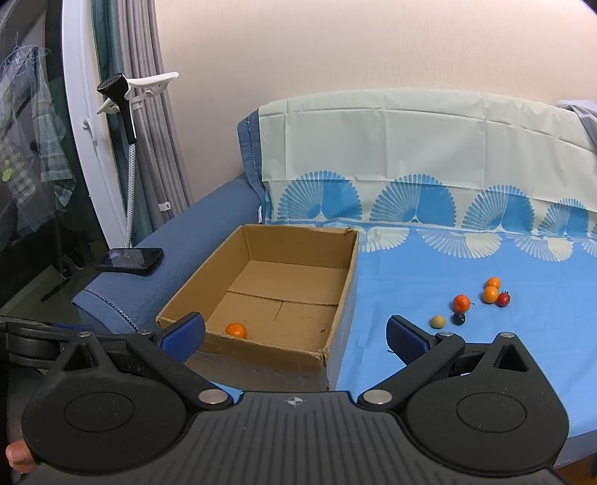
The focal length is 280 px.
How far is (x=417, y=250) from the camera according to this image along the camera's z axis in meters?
0.700

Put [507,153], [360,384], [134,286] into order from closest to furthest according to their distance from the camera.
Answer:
[360,384]
[134,286]
[507,153]

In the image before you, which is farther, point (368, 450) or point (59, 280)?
point (59, 280)

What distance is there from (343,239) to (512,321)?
0.417m

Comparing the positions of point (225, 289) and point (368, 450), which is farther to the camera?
point (225, 289)

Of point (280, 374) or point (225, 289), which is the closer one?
point (280, 374)

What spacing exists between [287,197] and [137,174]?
56.4cm

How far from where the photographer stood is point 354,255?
50.4 centimetres

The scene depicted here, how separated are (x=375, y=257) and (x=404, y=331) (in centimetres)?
61.4

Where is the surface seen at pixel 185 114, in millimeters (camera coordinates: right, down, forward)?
(-483, -591, 1051)

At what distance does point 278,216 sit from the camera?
900mm

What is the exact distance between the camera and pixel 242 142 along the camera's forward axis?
857mm

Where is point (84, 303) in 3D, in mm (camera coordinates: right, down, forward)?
(-383, 97, 393)

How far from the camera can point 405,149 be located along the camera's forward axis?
729 mm

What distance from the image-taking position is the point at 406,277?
623 mm

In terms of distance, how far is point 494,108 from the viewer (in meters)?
0.596

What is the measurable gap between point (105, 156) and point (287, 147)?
0.813 m

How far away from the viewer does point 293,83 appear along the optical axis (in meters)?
0.874

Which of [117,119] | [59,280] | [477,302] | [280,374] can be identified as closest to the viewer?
[280,374]

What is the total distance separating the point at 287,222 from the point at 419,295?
48.8cm

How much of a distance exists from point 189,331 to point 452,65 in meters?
1.026

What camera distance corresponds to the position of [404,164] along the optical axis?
0.744 m

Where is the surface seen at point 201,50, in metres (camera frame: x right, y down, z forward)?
(-0.387, -0.812, 0.879)
